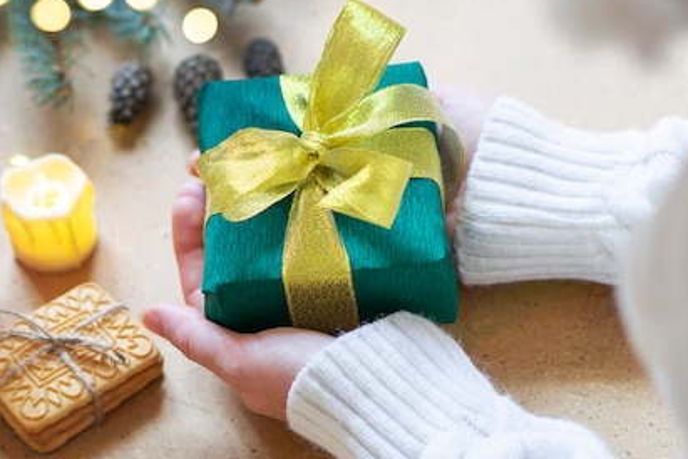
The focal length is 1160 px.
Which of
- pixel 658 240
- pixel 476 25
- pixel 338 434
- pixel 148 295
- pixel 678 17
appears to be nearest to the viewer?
pixel 678 17

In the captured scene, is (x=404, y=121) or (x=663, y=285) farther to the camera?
(x=404, y=121)

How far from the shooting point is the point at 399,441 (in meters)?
0.69

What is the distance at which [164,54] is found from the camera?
3.17ft

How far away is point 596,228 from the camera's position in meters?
0.80

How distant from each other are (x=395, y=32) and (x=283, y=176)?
0.42 feet

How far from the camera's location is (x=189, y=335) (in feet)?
2.47

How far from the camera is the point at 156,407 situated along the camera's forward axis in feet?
2.58

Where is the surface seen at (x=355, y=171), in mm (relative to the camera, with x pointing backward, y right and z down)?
(-734, 7, -37)

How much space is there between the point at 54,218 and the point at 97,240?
0.23 feet

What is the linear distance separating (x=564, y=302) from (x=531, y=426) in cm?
18

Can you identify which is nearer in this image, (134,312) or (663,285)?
(663,285)

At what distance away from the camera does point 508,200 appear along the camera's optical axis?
804 millimetres

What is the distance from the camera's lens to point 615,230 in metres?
0.79

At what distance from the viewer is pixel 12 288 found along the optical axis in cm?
84

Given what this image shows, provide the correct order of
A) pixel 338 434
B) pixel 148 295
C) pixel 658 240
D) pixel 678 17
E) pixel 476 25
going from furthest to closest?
pixel 476 25 > pixel 148 295 > pixel 338 434 > pixel 658 240 > pixel 678 17

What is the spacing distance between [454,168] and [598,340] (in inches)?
6.2

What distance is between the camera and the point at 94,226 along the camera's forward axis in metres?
0.86

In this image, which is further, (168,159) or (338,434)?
(168,159)

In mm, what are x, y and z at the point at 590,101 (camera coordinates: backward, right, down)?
(-939, 198, -103)

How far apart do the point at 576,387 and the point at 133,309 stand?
32 centimetres

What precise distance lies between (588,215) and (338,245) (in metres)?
0.19

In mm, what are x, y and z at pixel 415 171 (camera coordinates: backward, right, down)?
(-741, 46, -37)
